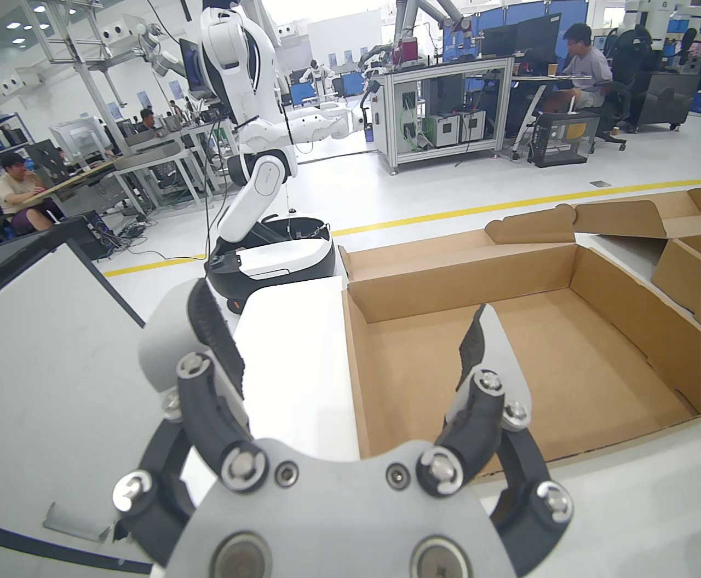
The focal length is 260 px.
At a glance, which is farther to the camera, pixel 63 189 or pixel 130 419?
pixel 63 189

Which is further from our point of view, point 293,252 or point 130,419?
point 293,252

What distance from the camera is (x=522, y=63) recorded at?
2.33 m

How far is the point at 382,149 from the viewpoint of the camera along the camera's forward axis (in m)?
3.02

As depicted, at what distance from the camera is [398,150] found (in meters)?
2.86

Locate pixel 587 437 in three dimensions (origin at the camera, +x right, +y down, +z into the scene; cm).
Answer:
(22.0, 13.0, 21.6)

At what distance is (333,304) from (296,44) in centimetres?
543.3

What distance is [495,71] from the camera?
246.1 centimetres

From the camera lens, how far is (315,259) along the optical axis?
53.83 inches

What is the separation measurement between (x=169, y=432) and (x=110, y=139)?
4828 mm

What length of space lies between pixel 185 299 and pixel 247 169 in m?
1.31

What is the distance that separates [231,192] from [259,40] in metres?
2.69

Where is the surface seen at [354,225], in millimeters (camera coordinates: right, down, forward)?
(107, -551, 2158)

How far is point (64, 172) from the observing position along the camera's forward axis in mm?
2716

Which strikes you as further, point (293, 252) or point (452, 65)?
point (452, 65)

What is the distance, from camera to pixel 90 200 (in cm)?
292.1

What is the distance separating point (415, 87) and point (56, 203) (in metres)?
3.88

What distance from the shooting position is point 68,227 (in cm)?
242.8

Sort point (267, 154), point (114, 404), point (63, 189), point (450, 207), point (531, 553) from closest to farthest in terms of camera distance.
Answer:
point (531, 553) → point (114, 404) → point (267, 154) → point (450, 207) → point (63, 189)

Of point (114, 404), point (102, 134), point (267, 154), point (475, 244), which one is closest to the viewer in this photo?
point (114, 404)

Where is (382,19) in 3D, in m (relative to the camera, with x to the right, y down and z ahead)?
(0.648, -4.275, 3.833)

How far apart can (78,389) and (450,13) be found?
3725 mm

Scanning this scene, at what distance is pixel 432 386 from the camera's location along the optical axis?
28.3 centimetres
